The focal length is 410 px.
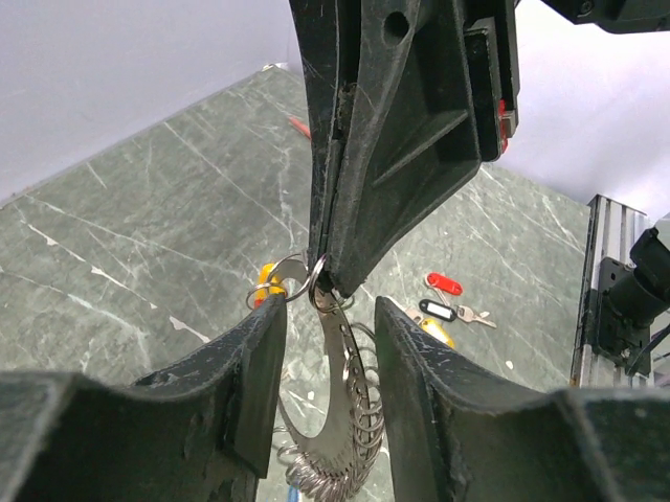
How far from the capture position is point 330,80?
0.13 meters

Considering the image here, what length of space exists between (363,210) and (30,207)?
1.810ft

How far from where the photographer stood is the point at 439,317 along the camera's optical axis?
0.52 metres

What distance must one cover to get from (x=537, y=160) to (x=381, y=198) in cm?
78.5

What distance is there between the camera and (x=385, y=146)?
0.14 m

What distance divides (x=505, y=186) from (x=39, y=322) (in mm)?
724

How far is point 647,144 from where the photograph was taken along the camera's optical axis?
69.7 centimetres

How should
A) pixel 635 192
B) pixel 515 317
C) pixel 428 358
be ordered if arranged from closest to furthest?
1. pixel 428 358
2. pixel 515 317
3. pixel 635 192

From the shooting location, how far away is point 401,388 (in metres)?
0.09

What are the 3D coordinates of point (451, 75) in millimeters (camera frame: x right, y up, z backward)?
(41, 62, -141)

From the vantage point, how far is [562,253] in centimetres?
65.0

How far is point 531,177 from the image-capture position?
0.83 m

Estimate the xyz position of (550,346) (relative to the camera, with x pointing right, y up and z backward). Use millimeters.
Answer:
(276, -119, -520)

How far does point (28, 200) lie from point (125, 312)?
0.23 meters

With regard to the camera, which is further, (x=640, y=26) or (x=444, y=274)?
(x=444, y=274)

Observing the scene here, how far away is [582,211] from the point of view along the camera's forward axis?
73.9 centimetres

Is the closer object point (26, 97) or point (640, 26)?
point (640, 26)

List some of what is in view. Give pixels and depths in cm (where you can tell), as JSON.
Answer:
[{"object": "silvery crescent", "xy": [345, 418], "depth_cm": 14.3}, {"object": "keyring", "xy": [297, 278]}]
